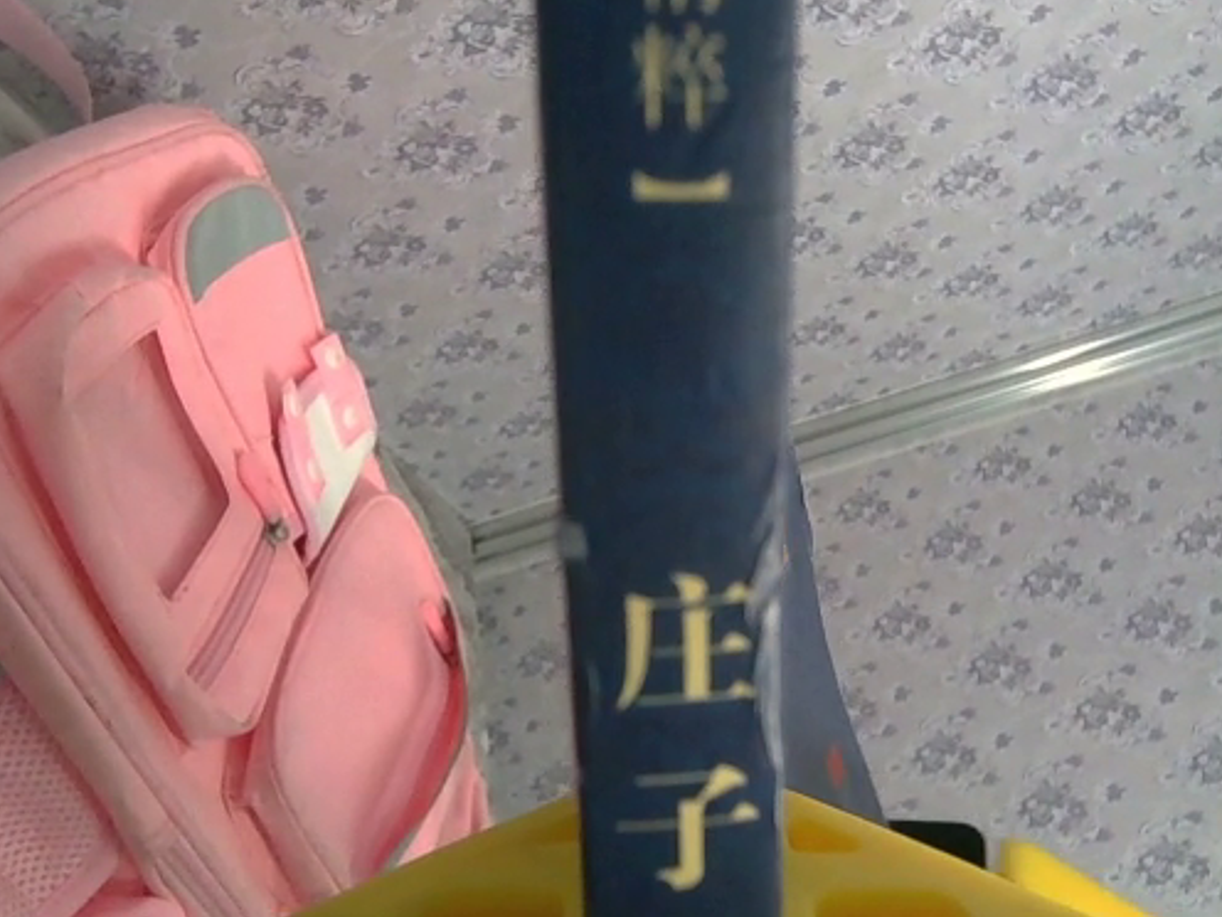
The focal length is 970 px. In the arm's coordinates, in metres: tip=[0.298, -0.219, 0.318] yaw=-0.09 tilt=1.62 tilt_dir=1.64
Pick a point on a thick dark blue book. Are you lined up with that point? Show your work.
Thick dark blue book: at (666, 380)
Spot straight below the gripper: left of the image
Error right in the image ≈ -0.050 m (measured in the arm's xy plane; from this camera angle, the point appears right of the landing spot)
Error up in the image ≈ -0.037 m
Image right, in the arm's axes = (cos(yaw), sin(yaw)) = (cos(-0.09), sin(-0.09)) = (0.996, -0.090)
Image up, in the arm's axes = (-sin(yaw), cos(yaw)) = (0.090, 0.996)
Move = error right * image right + error up * image up = -0.050 * (0.996, -0.090) + (-0.037) * (0.090, 0.996) = (-0.053, -0.032) m
Goal = tip + move = (0.298, -0.219) + (-0.053, -0.032) = (0.245, -0.251) m
Length of the move = sqrt((-0.053)^2 + (-0.032)^2) = 0.062 m
Lined up (within 0.02 m)? 0.062 >= 0.02, so no
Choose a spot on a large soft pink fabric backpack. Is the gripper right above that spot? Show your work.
Large soft pink fabric backpack: at (124, 627)
Spot straight below the gripper: left of the image
Error right in the image ≈ 0.006 m
Error up in the image ≈ 0.187 m
Image right, in the arm's axes = (cos(yaw), sin(yaw)) = (cos(-0.09), sin(-0.09)) = (0.996, -0.090)
Image up, in the arm's axes = (-sin(yaw), cos(yaw)) = (0.090, 0.996)
Move = error right * image right + error up * image up = 0.006 * (0.996, -0.090) + 0.187 * (0.090, 0.996) = (0.023, 0.186) m
Goal = tip + move = (0.298, -0.219) + (0.023, 0.186) = (0.321, -0.033) m
Length of the move = sqrt(0.023^2 + 0.186^2) = 0.187 m
Lined up (within 0.02 m)? 0.187 >= 0.02, so no
